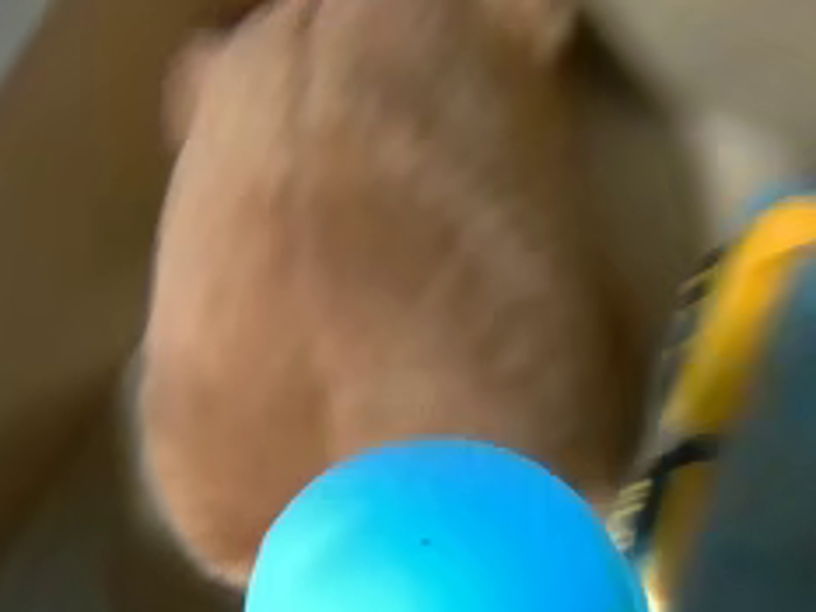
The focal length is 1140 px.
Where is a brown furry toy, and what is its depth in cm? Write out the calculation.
Position in the image: (386, 309)
Endpoints: (153, 295), (585, 223)
Size in pixels = sqrt((585 - 153)^2 + (295 - 223)^2) = 438 px
True size ≈ 6.9 cm
Distance from the camera = focal length * true size / size in pixels = 1140 * 6.9 / 438 = 18.0 cm
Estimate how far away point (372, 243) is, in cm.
16.9
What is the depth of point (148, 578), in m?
0.25
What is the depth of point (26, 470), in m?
0.24
